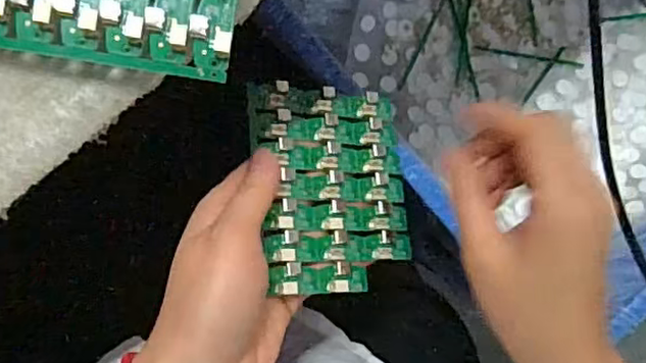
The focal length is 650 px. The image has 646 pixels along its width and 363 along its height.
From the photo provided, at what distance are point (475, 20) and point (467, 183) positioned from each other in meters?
0.391

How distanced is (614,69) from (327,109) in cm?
44.0

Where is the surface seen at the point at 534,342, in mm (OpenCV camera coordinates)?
(101, 77, 313)

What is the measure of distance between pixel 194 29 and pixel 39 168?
87mm

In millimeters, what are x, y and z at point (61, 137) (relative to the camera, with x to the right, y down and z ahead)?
(-108, -18, 270)

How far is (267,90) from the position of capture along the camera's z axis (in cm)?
36.3

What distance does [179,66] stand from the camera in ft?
0.856

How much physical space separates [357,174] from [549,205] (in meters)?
0.115

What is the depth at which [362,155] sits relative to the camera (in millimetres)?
381

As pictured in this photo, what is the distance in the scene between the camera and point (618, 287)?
52.5cm

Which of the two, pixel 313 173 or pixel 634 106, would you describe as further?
pixel 634 106

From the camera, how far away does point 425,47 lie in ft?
2.177

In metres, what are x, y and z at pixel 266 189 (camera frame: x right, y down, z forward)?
(-0.028, 0.004, 0.324)

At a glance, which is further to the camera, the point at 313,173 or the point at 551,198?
the point at 313,173

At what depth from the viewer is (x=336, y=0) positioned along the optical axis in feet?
2.001

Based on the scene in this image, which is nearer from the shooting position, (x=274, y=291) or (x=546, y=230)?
(x=546, y=230)

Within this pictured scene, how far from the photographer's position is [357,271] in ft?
1.186

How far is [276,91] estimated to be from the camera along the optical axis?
36.4 cm

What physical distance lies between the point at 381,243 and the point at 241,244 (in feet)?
0.322

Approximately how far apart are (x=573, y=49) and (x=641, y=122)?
10.2 centimetres

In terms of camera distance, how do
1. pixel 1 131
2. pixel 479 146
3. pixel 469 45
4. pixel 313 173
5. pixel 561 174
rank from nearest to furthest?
pixel 1 131
pixel 561 174
pixel 479 146
pixel 313 173
pixel 469 45

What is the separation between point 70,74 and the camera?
0.881 ft

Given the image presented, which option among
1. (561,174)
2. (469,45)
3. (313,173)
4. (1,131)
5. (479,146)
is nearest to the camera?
(1,131)
